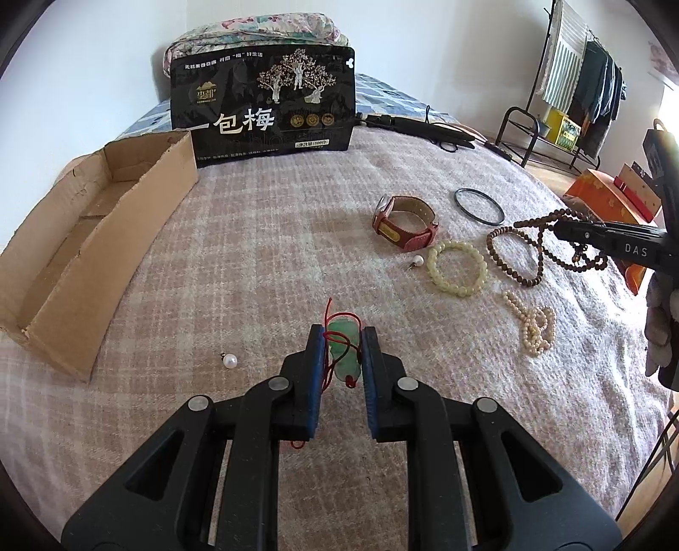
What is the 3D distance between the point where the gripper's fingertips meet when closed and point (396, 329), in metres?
0.049

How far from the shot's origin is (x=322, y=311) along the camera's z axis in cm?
16.7

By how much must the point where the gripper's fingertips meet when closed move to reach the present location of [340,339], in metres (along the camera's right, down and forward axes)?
(0.000, -0.002, -0.015)

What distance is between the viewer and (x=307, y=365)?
0.091 meters

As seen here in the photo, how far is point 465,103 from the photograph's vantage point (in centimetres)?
152.6

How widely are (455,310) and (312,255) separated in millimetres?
115

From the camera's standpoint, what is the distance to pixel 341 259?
0.199 metres

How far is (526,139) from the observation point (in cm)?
170.3

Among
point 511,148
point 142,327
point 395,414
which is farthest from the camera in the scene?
point 511,148

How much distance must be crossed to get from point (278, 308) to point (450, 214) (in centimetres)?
20.2

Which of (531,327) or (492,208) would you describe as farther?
(492,208)

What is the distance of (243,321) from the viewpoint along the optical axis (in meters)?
0.156

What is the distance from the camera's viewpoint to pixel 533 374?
0.143 meters

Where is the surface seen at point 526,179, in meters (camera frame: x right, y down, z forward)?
(0.344, -0.162, 0.376)

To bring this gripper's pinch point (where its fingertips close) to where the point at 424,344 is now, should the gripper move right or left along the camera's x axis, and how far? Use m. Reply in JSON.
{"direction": "right", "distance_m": 0.054}

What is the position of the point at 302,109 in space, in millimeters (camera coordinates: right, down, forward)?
(-48, -200, 286)

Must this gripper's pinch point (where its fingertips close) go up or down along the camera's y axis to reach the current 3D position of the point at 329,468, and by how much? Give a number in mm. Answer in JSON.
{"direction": "down", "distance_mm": 67}

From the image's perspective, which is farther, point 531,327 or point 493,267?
point 493,267

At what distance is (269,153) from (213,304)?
229 mm

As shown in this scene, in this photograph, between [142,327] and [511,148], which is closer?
[142,327]

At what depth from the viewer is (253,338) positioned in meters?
0.149

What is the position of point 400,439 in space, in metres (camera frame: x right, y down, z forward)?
(0.018, 0.053, 0.066)

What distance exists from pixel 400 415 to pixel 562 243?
353mm

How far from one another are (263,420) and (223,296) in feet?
0.404

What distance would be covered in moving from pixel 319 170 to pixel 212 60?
20.2 centimetres

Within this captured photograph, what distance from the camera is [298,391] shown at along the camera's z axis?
0.077 metres

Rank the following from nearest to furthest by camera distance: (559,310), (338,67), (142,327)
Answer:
(142,327)
(559,310)
(338,67)
